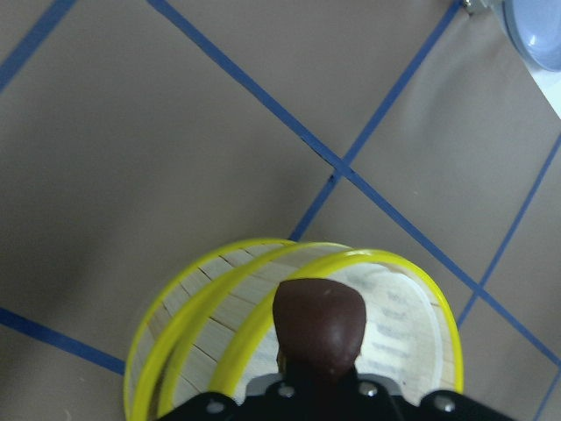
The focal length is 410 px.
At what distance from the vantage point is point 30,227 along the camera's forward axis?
27.3cm

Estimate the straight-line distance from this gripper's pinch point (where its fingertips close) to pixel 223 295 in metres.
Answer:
0.111

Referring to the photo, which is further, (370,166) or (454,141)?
(454,141)

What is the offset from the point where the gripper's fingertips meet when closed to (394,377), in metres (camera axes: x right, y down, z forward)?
(0.077, 0.077, 0.167)

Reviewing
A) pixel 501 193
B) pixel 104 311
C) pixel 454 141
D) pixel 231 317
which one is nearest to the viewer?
pixel 231 317

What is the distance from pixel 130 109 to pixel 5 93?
0.075m

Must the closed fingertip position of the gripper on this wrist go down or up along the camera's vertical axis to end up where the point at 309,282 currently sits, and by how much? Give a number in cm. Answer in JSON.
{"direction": "up", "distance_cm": 3.2}

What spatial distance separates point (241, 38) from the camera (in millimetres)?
319

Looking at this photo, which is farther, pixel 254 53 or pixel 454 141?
pixel 454 141

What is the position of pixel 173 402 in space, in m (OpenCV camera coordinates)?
(-0.064, 0.112, 0.236)

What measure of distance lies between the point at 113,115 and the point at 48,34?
6.3 centimetres

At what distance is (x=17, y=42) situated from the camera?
0.257 metres

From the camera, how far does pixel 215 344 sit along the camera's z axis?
22.7cm

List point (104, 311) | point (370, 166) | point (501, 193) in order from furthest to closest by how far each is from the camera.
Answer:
point (501, 193), point (370, 166), point (104, 311)

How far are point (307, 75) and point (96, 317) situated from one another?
0.254m

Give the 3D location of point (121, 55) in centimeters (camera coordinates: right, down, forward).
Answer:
(-11.4, -10.8, 28.4)

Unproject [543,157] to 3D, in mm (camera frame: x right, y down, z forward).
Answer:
(317, -64, 495)

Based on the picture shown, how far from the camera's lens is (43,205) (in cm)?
27.4

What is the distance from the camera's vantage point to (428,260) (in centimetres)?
43.4

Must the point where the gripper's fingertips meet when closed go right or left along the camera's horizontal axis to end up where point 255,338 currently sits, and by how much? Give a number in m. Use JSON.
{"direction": "left", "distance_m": 0.027}

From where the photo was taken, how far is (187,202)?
0.316 meters

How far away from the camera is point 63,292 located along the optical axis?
0.939ft

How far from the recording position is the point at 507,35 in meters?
0.449

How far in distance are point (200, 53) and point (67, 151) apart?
0.390 feet

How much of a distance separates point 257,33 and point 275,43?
1.7 cm

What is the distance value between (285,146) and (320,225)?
80mm

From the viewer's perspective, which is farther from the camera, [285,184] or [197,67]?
[285,184]
